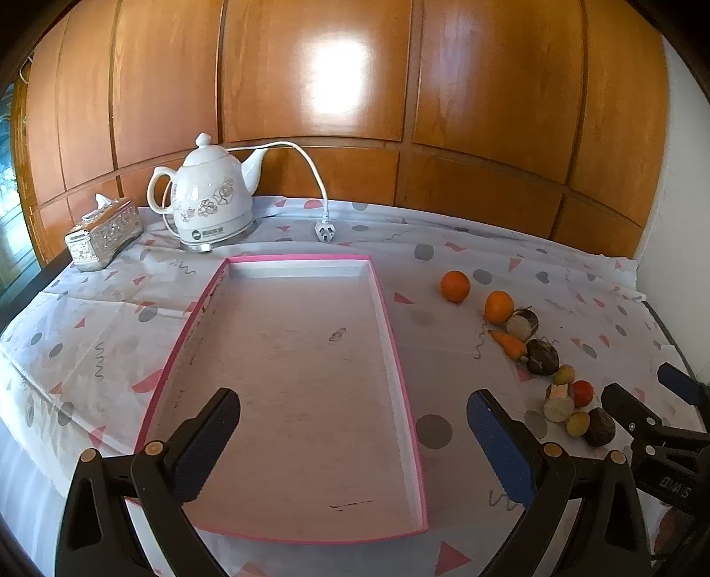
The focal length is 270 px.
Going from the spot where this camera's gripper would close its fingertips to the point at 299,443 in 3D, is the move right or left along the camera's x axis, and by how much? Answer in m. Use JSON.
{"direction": "left", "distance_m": 0.037}

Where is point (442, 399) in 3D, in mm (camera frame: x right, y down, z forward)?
(76, 76, 212)

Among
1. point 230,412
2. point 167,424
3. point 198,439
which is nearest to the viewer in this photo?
point 198,439

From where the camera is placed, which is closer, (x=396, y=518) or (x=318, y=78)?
(x=396, y=518)

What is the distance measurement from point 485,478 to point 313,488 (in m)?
0.12

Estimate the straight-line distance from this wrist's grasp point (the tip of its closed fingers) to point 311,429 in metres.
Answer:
0.08

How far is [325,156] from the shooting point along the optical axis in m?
0.46

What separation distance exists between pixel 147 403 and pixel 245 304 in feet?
0.50

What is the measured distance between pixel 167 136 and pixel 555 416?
0.82m

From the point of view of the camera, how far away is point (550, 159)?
39.5cm

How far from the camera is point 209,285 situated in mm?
268

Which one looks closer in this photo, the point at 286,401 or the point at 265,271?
the point at 286,401

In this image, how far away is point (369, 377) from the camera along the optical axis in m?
0.22

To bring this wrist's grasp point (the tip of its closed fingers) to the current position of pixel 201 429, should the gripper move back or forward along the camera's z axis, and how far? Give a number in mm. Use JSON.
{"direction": "back", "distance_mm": 56}

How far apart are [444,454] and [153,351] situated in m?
0.29

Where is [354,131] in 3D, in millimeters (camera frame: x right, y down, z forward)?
(3, -330, 428)

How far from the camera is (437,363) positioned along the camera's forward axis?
9.58 inches

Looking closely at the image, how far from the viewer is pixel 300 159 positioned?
467 millimetres

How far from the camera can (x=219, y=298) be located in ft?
0.95

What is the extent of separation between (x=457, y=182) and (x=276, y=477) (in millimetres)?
548

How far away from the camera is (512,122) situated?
0.37 m

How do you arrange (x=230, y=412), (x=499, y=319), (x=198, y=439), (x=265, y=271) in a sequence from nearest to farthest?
1. (x=198, y=439)
2. (x=230, y=412)
3. (x=499, y=319)
4. (x=265, y=271)

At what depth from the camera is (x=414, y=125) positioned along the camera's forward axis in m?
0.41

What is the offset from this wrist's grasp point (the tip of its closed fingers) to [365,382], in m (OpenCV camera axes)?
(0.011, 0.025, 0.088)

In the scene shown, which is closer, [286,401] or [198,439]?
[198,439]

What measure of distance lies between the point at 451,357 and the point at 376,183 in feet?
1.25

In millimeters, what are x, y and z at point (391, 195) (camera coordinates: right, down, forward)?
(76, -226, 503)
